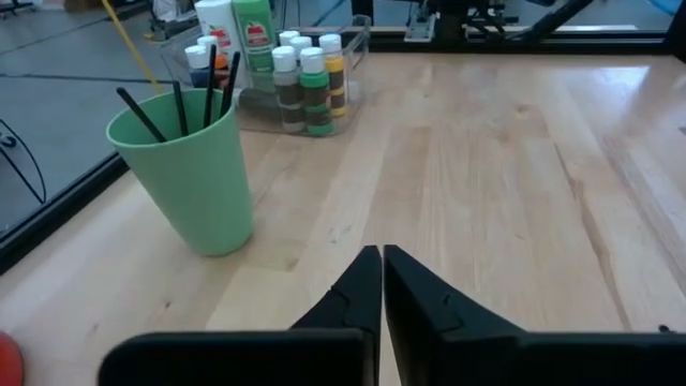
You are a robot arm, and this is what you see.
### How far is the spot at pixel (24, 365) from where the picture was taken?
23.5 centimeters.

### Tell me the distance from the viewpoint to the spot at pixel (24, 171).
200.3 centimeters.

### i need the depth for the spot at pixel (294, 116)
42.9 centimeters.

### The spot at pixel (354, 267) and the spot at pixel (543, 130): which one is nearer to the camera?
The spot at pixel (354, 267).

### How far is the spot at pixel (572, 196) away from the spot at pixel (354, 267)?
31.5 centimeters.

